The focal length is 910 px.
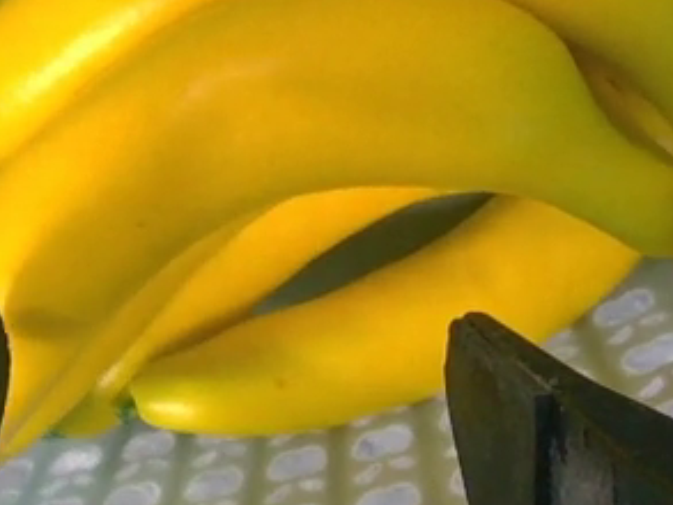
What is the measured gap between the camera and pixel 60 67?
0.148 metres

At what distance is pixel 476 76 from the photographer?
5.41 inches

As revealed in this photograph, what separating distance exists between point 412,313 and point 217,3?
0.322 feet

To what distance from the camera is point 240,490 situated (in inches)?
8.44

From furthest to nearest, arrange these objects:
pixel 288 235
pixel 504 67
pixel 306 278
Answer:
pixel 306 278
pixel 288 235
pixel 504 67

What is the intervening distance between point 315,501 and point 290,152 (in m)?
0.093

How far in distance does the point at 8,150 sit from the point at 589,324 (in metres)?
0.141

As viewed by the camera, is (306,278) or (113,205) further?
(306,278)

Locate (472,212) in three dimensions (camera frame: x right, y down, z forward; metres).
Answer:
(0.033, -0.010, 0.227)

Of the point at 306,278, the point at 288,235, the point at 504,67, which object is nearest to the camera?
the point at 504,67

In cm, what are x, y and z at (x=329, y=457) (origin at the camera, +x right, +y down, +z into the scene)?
(-0.2, 4.8, 21.4)

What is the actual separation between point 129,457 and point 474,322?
0.438 feet

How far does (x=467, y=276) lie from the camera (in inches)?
8.47

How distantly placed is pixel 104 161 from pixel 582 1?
7.9 centimetres

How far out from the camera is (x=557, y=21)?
0.477ft

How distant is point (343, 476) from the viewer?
20.7 centimetres

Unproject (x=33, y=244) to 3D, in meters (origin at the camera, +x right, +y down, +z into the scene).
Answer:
(-0.050, -0.001, 0.145)

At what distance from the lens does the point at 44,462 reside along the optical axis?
248mm

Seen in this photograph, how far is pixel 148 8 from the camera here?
14.4cm

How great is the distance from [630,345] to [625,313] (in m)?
0.014

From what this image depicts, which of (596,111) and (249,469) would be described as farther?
(249,469)

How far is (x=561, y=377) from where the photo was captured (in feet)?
0.367

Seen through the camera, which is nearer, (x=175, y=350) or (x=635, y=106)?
(x=635, y=106)
